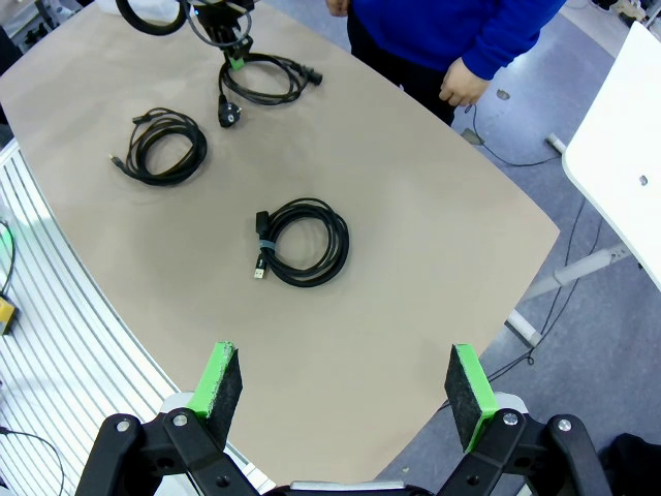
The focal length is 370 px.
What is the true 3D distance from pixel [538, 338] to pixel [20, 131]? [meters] 1.858 m
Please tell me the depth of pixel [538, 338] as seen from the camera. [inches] 55.1 in
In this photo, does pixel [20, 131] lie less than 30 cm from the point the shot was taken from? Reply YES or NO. NO
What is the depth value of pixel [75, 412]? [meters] 0.551 m
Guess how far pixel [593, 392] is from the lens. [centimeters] 137.0 cm
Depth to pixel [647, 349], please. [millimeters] 1446 mm
